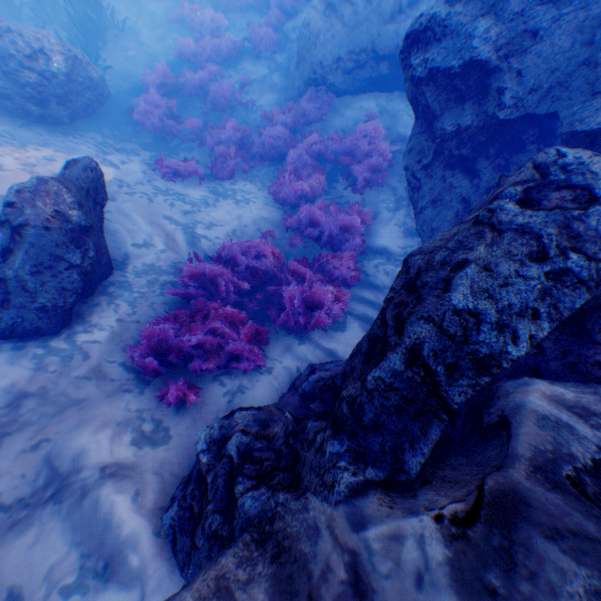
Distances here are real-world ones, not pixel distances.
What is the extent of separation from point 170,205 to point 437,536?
783 cm

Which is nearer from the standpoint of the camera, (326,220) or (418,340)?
(418,340)

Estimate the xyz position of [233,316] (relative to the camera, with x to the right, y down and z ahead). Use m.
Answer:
(-1.08, 0.26, 4.83)

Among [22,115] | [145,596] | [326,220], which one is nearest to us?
[145,596]

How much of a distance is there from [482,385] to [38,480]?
157 inches

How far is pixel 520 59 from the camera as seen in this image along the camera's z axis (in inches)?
171

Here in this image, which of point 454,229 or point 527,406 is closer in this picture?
point 527,406

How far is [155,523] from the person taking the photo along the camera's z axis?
2.83 m

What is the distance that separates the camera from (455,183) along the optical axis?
5.52 metres

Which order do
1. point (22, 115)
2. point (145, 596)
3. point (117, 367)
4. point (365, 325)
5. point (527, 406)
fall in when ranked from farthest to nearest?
point (22, 115) > point (365, 325) > point (117, 367) > point (145, 596) > point (527, 406)

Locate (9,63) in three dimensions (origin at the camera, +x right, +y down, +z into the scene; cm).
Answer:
(-726, -592, 751)

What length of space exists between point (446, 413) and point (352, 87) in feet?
34.2

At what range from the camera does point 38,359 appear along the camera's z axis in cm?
395

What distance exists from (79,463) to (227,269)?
343 centimetres

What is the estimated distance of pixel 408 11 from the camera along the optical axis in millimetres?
8133

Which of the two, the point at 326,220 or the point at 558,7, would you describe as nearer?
the point at 558,7

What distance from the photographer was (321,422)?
2.54 m

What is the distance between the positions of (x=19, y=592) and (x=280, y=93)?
1276 cm

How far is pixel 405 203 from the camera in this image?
25.1ft

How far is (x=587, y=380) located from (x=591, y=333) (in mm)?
394

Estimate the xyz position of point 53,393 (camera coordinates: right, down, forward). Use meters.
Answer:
(-3.00, 1.13, 3.64)

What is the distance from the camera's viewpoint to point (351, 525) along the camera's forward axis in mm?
1686

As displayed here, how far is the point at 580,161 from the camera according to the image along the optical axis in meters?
2.46
